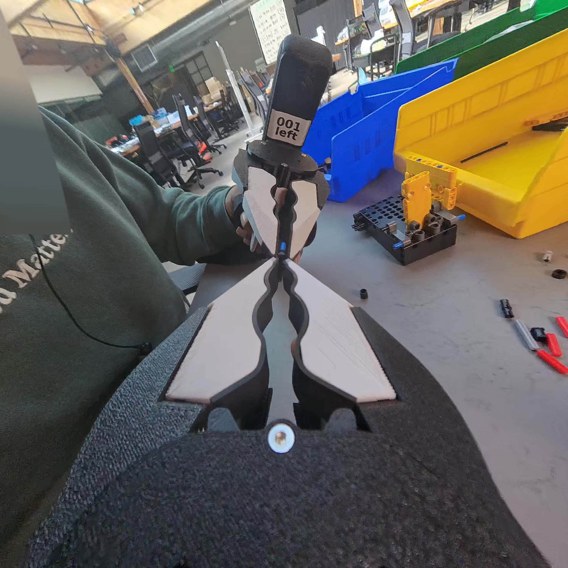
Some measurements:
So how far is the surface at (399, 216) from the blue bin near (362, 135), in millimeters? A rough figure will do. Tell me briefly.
155 millimeters

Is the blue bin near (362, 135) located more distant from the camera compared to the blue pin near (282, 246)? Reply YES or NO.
YES.

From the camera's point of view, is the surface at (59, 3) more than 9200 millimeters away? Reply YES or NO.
NO.

